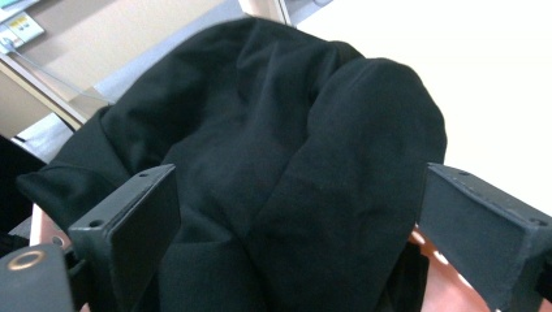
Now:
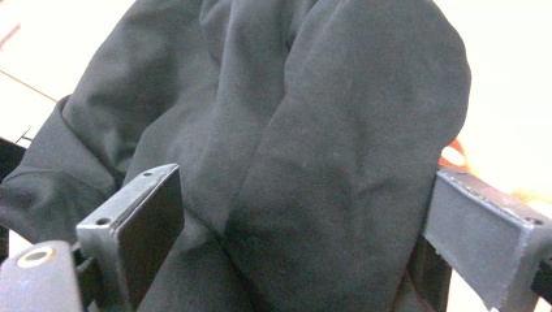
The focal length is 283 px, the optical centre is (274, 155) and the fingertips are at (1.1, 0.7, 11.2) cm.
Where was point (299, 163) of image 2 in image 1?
[317, 186]
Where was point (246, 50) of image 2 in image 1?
[279, 97]
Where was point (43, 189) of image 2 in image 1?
[77, 182]
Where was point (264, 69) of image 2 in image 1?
[291, 113]
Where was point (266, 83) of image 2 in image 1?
[290, 123]
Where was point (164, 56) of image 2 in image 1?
[199, 87]
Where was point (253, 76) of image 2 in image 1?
[282, 117]
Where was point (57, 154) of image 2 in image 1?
[89, 155]
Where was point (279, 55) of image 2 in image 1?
[302, 104]
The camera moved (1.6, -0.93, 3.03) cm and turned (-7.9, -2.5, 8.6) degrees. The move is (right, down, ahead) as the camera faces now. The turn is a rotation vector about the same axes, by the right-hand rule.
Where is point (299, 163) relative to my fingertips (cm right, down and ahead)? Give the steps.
In image 1: (317, 186)
Lens distortion: small
Corrected for the turn = (317, 186) rotated by (7.9, 2.5, -8.6) degrees = (331, 139)
Disparity in x = 331 - 299 = 32 px
Pixels from centre = 331 - 274 = 57 px
Depth = (focal length × move right - pixels from centre × move ahead) / disparity = (283 × 1.6 - 57 × 3.03) / 32 = (452.8 - 172.71) / 32 = 280.09 / 32 = 8.8 cm
Right of the camera = (x - centre x) × depth / focal length = (299 - 274) × 8.8 / 283 = 0.8 cm
Down from the camera = (y - centre y) × depth / focal length = (163 - 155) × 8.8 / 283 = 0.2 cm
From the fingertips = (right, down, depth) - fingertips = (0.8, 0.2, 8.8) - (1.1, 0.7, 11.2) = (-0.3, -0.5, -2.4) cm
Between the fingers? maybe
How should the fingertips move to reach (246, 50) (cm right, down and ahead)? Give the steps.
In image 1: (279, 97)
Lens distortion: small
Corrected for the turn = (279, 97) rotated by (7.9, 2.5, -8.6) degrees = (280, 54)
Disparity in x = 280 - 246 = 34 px
Pixels from centre = 280 - 274 = 6 px
Depth = (focal length × move right - pixels from centre × move ahead) / disparity = (283 × 1.6 - 6 × 3.03) / 34 = (452.8 - 18.18) / 34 = 434.62 / 34 = 12.8 cm
Right of the camera = (x - centre x) × depth / focal length = (246 - 274) × 12.8 / 283 = -1.3 cm
Down from the camera = (y - centre y) × depth / focal length = (50 - 155) × 12.8 / 283 = -4.7 cm
From the fingertips = (right, down, depth) - fingertips = (-1.3, -4.7, 12.8) - (1.1, 0.7, 11.2) = (-2.4, -5.4, 1.6) cm
Between the fingers? no
